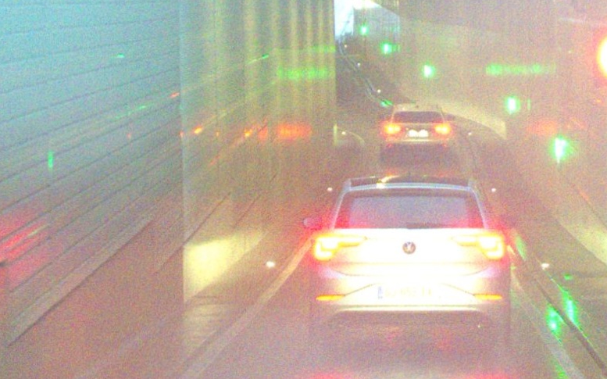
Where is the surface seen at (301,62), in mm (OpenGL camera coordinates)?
(-22, 2171, -46268)

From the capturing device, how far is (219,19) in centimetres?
2978

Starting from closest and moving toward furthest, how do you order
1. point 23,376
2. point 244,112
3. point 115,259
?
point 23,376
point 115,259
point 244,112

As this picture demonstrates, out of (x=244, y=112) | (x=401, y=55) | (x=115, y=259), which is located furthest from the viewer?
(x=244, y=112)

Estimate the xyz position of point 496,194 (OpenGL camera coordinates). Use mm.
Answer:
(1534, -43, -21273)

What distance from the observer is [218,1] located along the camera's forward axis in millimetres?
29725

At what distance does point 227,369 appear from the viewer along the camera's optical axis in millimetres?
21042

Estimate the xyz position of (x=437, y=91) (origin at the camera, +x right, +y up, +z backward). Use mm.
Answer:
(1055, 772, -21173)

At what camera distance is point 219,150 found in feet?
97.0

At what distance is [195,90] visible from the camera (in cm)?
2697

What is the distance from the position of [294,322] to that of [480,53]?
8.47 ft

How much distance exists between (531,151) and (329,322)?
82.8 inches

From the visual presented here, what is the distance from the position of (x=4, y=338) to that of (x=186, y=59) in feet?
35.5

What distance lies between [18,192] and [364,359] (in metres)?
6.19

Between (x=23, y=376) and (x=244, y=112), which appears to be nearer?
(x=23, y=376)

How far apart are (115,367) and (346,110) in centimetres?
287

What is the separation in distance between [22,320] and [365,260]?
6.11m

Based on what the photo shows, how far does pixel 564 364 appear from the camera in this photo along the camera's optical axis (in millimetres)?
21130

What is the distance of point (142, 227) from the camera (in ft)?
71.4

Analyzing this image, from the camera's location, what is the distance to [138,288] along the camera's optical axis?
21.4m

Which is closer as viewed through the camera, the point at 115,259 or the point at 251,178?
the point at 115,259

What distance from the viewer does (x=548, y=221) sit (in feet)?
69.4
